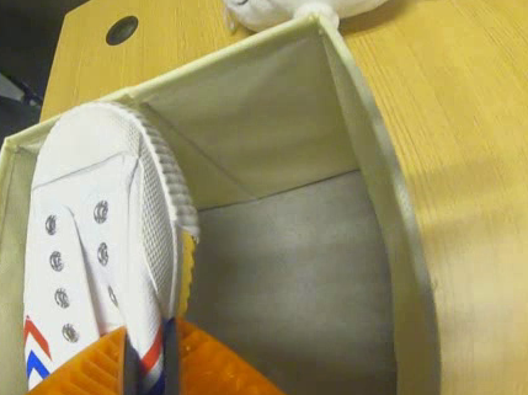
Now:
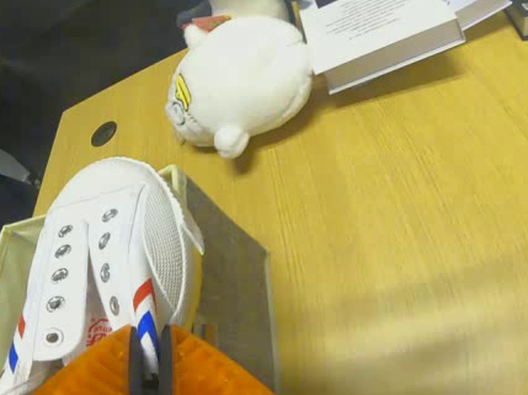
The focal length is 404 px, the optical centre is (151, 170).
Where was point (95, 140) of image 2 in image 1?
[111, 39]
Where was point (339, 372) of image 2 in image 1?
[478, 325]
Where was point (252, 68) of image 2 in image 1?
out of view
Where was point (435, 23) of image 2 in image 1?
out of view
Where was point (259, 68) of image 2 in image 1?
out of view
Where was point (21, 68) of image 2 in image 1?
out of view
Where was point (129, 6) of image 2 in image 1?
out of view
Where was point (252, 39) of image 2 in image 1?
out of view
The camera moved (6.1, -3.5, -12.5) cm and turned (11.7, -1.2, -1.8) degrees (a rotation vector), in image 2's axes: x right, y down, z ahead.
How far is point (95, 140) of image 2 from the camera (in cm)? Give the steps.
In image 1: (111, 39)
Lens distortion: too large to triangulate
Estimated depth ≈ 71.6 cm
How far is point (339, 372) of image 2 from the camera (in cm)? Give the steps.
In image 1: (478, 325)
Lens distortion: too large to triangulate
Estimated depth ≈ 27.7 cm
